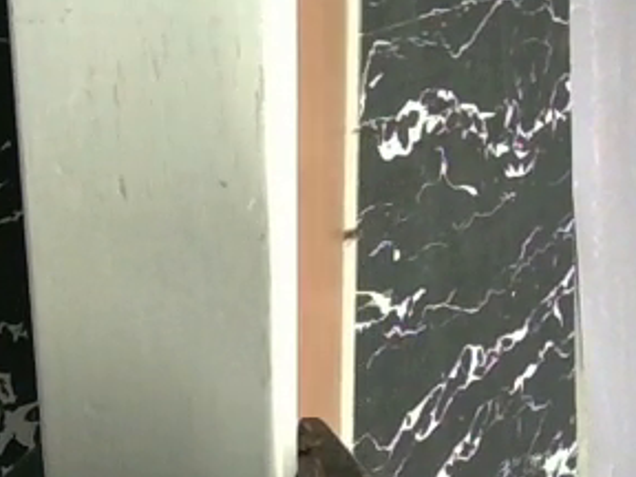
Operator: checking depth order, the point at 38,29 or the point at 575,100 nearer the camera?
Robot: the point at 38,29
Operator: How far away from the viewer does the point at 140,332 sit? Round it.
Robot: 9 cm
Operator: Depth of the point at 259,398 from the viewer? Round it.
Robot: 9 cm
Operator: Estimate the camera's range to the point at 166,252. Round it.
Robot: 9 cm
